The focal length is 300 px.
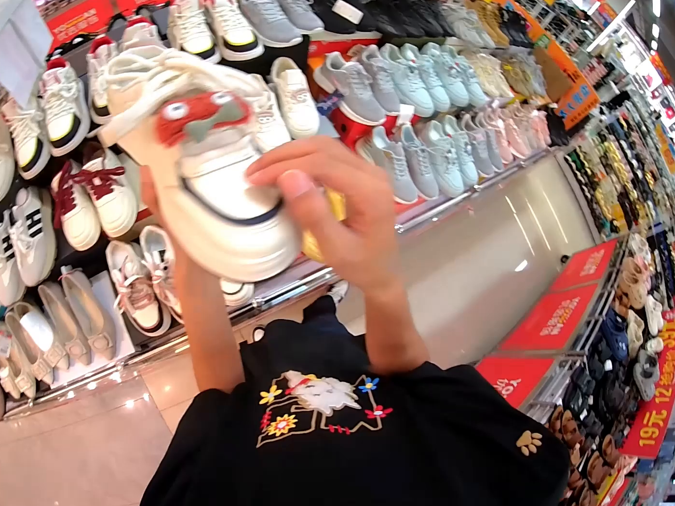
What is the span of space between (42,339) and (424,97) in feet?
4.113

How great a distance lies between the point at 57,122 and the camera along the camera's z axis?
0.356 m

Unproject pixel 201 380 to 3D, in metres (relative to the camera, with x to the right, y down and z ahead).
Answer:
(-0.180, 0.176, 0.346)

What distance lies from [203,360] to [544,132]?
5.551ft

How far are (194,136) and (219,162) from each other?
0.029 m

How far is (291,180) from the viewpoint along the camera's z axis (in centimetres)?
15.8

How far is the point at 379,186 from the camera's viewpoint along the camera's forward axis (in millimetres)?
178

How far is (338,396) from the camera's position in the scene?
322mm

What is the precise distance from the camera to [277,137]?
619 millimetres

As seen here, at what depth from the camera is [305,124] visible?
654 mm

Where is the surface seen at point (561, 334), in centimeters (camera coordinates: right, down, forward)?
(131.8, 44.9, 130.8)

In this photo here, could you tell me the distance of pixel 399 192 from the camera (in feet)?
2.623

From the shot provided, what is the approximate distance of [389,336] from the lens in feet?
0.965

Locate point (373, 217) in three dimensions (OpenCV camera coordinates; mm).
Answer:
(22, -21, 181)

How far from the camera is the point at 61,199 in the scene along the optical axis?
39.4 centimetres

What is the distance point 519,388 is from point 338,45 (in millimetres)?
1544

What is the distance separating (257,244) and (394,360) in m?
0.248
